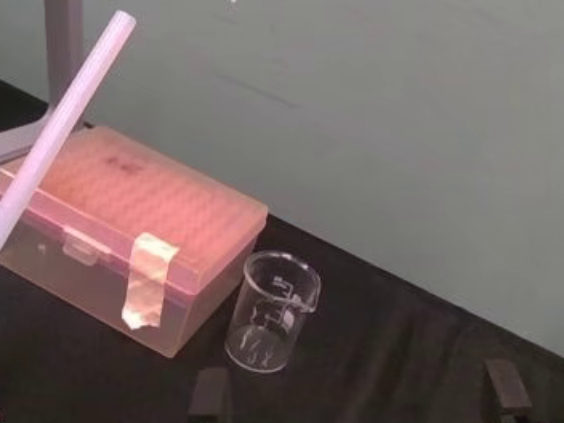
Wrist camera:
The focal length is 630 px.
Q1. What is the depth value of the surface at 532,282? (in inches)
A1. Approximately 27.2 inches

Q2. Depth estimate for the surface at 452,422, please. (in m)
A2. Approximately 0.334 metres

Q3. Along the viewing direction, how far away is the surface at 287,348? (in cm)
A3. Approximately 32.1 centimetres

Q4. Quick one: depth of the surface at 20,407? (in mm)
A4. Approximately 271 millimetres

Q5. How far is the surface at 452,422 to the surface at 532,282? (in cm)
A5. Approximately 40.5 centimetres

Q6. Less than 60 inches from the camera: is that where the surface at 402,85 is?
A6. Yes

